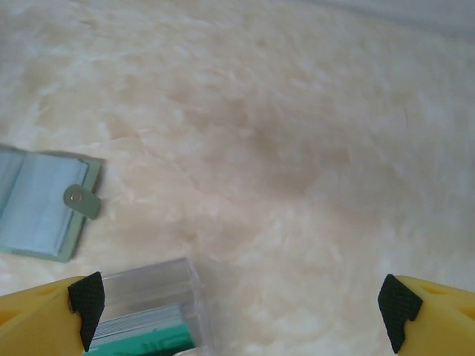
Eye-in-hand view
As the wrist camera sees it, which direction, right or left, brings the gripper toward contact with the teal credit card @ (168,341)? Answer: Left.
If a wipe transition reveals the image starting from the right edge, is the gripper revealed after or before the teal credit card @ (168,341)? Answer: Before.
